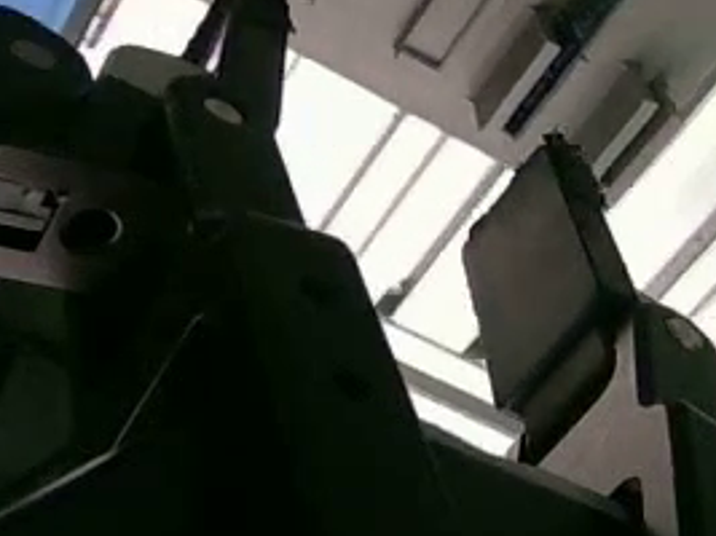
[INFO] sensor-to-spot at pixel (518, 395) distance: 13.1cm.
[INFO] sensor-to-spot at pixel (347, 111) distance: 34.7cm.
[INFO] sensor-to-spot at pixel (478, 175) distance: 36.1cm.
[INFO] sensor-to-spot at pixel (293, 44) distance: 32.4cm.
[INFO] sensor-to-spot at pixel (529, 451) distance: 12.6cm.
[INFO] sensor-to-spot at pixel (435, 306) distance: 39.2cm.
